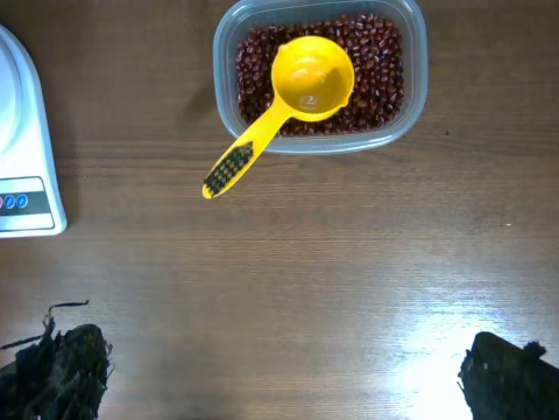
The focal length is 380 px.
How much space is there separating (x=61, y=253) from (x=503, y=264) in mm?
461

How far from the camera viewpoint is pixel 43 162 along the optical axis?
0.379 m

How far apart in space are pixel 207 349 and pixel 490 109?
1.226 feet

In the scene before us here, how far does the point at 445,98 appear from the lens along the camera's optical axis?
34.4 centimetres

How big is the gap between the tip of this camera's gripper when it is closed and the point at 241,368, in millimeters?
349

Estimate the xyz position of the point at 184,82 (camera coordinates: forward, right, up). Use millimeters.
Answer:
(372, -93, 125)

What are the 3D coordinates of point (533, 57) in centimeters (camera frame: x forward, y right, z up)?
(33.1, 22.9, 13.7)

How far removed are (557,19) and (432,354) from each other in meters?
0.335

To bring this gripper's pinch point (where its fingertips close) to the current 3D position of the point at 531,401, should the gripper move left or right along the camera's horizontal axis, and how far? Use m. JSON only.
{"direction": "right", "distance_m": 0.046}

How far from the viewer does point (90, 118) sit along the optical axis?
38.9cm

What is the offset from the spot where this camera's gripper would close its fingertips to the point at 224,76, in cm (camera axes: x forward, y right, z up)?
(19.9, -4.5, 13.8)

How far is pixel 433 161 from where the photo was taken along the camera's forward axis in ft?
1.162

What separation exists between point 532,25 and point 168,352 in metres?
0.484

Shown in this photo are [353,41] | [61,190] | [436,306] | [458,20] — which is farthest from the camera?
[61,190]

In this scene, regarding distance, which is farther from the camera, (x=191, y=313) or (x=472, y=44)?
(x=191, y=313)

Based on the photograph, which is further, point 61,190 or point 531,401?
point 61,190

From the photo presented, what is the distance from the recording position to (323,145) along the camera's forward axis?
0.954 feet

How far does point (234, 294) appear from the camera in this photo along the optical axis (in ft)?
1.311

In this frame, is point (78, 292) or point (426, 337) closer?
point (426, 337)

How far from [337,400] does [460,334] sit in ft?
0.486

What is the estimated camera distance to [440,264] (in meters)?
0.369

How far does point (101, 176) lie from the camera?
397 millimetres

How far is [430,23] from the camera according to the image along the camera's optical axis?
0.336m

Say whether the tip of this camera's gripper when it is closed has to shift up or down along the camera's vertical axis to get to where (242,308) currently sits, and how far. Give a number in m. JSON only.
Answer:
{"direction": "down", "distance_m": 0.069}

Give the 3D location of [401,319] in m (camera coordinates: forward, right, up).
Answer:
(0.382, 0.125, -0.111)

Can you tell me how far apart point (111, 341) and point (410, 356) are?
0.327m

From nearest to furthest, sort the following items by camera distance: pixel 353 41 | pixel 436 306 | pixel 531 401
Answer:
pixel 531 401
pixel 353 41
pixel 436 306
